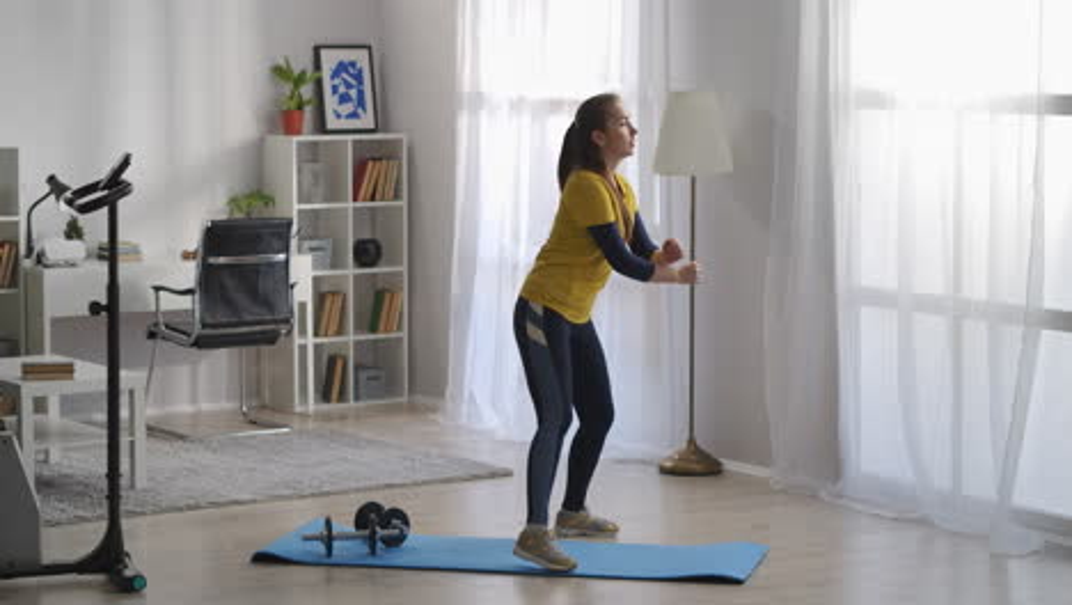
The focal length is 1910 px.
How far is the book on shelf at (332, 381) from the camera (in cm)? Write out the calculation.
Edge pixels: (338, 353), (332, 403)
Physical span ~ 24.1 cm
Apparent span = sqrt((338 - 332)**2 + (403 - 353)**2) = 50 px
Distance from the camera = focal length * physical span / apparent span = 1910 * 24.1 / 50 = 920.6 cm
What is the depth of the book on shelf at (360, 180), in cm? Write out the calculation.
Edge pixels: (363, 159), (358, 202)
Physical span ~ 20.5 cm
Apparent span = sqrt((363 - 358)**2 + (202 - 159)**2) = 43 px
Distance from the camera = focal length * physical span / apparent span = 1910 * 20.5 / 43 = 910.6 cm
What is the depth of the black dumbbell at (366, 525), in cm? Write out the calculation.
Edge pixels: (308, 541), (402, 508)
Physical span ~ 29.9 cm
Apparent span = sqrt((402 - 308)**2 + (541 - 508)**2) = 100 px
Distance from the camera = focal length * physical span / apparent span = 1910 * 29.9 / 100 = 571.1 cm
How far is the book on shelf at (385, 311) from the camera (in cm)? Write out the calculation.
Edge pixels: (389, 289), (385, 332)
Physical span ~ 20.8 cm
Apparent span = sqrt((389 - 385)**2 + (332 - 289)**2) = 43 px
Distance from the camera = focal length * physical span / apparent span = 1910 * 20.8 / 43 = 923.9 cm
